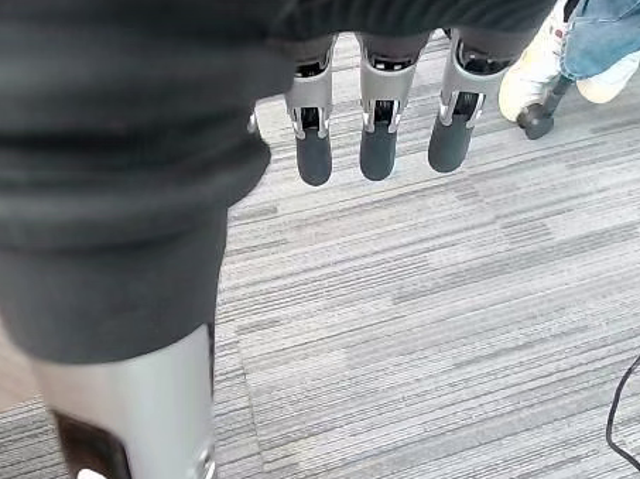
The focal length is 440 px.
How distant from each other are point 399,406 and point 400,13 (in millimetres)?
514

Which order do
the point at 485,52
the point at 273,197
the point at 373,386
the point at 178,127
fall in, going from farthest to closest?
1. the point at 273,197
2. the point at 373,386
3. the point at 485,52
4. the point at 178,127

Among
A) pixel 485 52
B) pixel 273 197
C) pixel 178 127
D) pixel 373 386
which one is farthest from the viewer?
pixel 273 197

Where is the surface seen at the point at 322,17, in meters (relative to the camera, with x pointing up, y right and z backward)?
(0.035, 0.000, -0.077)

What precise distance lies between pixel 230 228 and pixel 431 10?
0.616 meters

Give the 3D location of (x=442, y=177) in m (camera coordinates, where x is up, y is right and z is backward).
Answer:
(0.096, 0.195, -0.753)

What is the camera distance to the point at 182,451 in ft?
0.218

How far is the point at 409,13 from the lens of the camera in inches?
3.19

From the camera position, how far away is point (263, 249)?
657 millimetres

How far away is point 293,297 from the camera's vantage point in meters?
0.613

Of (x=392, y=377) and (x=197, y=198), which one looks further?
(x=392, y=377)

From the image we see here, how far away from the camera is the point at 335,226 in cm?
68.9

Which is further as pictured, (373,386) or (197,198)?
(373,386)

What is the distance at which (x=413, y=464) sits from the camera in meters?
0.490

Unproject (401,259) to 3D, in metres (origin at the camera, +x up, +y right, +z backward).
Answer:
(-0.030, 0.118, -0.659)

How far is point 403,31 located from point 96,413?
0.266 feet

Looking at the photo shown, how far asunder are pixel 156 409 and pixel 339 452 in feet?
1.598

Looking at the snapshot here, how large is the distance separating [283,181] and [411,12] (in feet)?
2.155

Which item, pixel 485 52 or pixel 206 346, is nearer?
pixel 206 346

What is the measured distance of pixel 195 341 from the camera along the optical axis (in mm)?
63

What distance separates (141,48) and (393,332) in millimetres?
571

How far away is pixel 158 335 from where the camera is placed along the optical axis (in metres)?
0.058

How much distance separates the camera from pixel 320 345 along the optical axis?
1.874 feet
